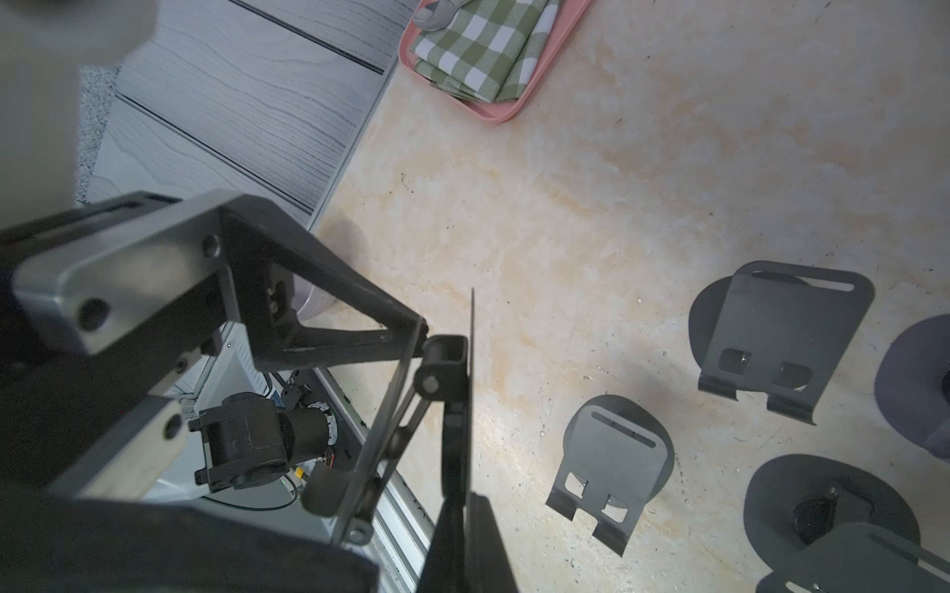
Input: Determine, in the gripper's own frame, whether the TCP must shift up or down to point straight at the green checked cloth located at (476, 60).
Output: up
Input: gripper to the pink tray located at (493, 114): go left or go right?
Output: right
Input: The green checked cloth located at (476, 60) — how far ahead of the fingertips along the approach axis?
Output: 38.6 centimetres
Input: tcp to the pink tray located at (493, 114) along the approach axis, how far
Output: 36.3 centimetres
